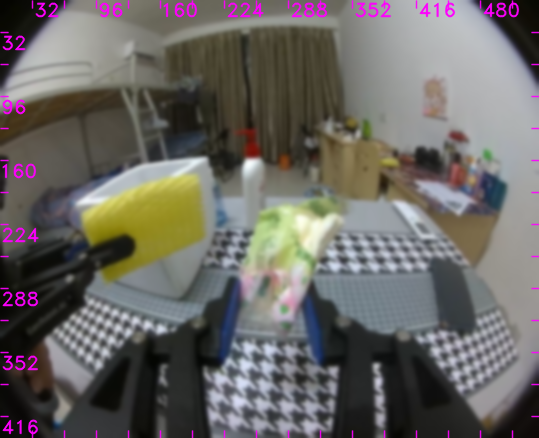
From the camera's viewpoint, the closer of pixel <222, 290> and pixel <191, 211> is pixel <191, 211>.
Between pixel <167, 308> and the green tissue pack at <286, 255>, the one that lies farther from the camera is pixel <167, 308>.
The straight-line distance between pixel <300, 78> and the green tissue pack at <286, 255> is 390 centimetres.
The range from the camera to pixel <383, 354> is 6 centimetres.
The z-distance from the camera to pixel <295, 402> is 15 centimetres.
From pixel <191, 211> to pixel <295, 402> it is 22 centimetres.
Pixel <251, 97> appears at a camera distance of 318 centimetres.
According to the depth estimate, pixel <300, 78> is 289 centimetres from the camera.
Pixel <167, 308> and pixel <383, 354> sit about 28 centimetres from each other.
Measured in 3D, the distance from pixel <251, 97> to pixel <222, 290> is 381 centimetres.
